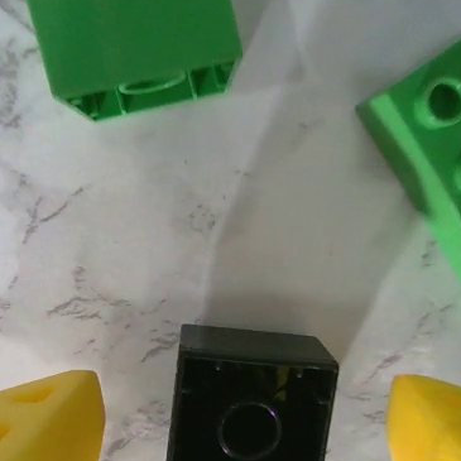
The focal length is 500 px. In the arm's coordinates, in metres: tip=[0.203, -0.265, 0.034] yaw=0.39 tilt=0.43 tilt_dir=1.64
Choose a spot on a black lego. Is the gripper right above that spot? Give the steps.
Black lego: at (249, 417)
Spot straight below the gripper: (243, 392)
Offset right in the image ≈ 0.002 m
Offset up in the image ≈ -0.006 m
Image right, in the arm's axes = (cos(yaw), sin(yaw)) = (cos(0.39), sin(0.39)) = (0.925, 0.380)
Image up, in the arm's axes = (-sin(yaw), cos(yaw)) = (-0.380, 0.925)
Move = offset right · image right + offset up · image up = 0.002 · (0.925, 0.380) + (-0.006) · (-0.380, 0.925) = (0.004, -0.005) m
Target = tip + move = (0.203, -0.265) + (0.004, -0.005) = (0.207, -0.270) m
Distance to move = √(0.004² + (-0.005)²) = 0.006 m
Lined up (within 0.02 m)? 0.006 < 0.02, so yes
